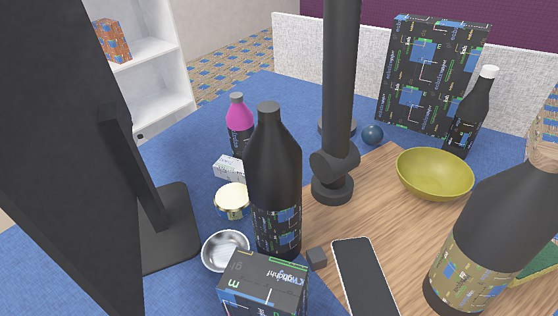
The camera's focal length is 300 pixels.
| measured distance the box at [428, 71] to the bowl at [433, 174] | 25.2 centimetres |
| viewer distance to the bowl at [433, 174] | 70.3 centimetres |
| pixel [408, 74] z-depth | 76.3 centimetres |
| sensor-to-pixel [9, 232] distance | 63.7 centimetres |
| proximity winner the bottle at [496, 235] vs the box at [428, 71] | the bottle |
